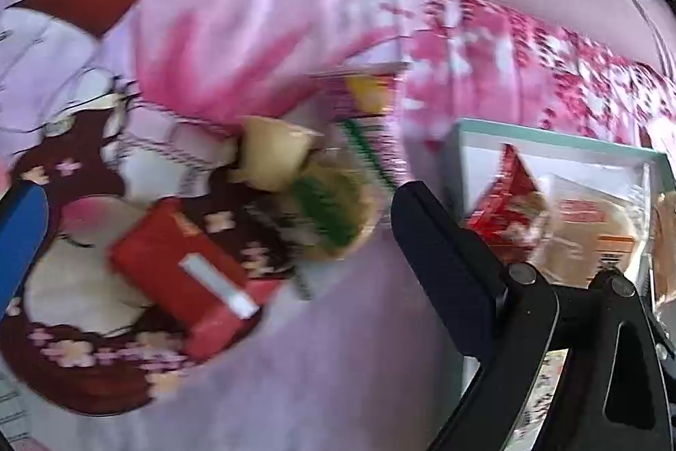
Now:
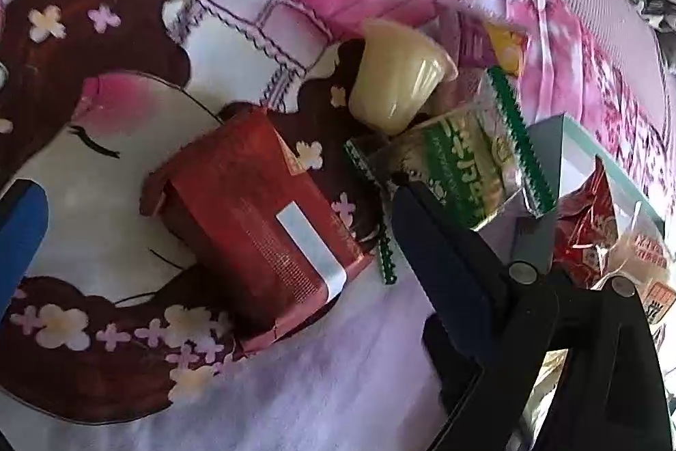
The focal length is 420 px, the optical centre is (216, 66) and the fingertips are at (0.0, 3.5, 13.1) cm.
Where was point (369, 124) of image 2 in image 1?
[263, 189]
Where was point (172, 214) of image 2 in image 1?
[125, 274]
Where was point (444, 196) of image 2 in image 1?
[320, 226]
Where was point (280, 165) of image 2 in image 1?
[177, 232]
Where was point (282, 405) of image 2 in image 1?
[239, 396]
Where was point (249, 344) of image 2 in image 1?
[195, 352]
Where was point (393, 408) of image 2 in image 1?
[346, 399]
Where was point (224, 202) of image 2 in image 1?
[146, 261]
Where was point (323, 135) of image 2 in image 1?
[234, 205]
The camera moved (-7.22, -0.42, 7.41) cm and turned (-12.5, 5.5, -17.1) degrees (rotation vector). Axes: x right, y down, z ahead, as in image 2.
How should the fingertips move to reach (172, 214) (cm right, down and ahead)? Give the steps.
Same point in image 1: (125, 274)
Lens distortion: too large to triangulate
Depth by eye ≈ 12.1 cm
Right of the camera ≈ -1.3 cm
Down from the camera ≈ 4.5 cm
From the fingertips = (right, down, depth) - fingertips = (-1.3, 4.5, 12.1) - (0.0, 3.5, 13.1) = (-1.3, 1.0, -1.0) cm
Is that point where the fingertips would close? yes
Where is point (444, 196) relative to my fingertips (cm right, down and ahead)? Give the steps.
Same point in image 1: (320, 226)
Lens distortion: too large to triangulate
Depth by eye ≈ 13.3 cm
Right of the camera ≈ 8.4 cm
Down from the camera ≈ 4.8 cm
From the fingertips = (right, down, depth) - fingertips = (8.4, 4.8, 13.3) - (0.0, 3.5, 13.1) = (8.4, 1.3, 0.2) cm
Is that point where the fingertips would close? no
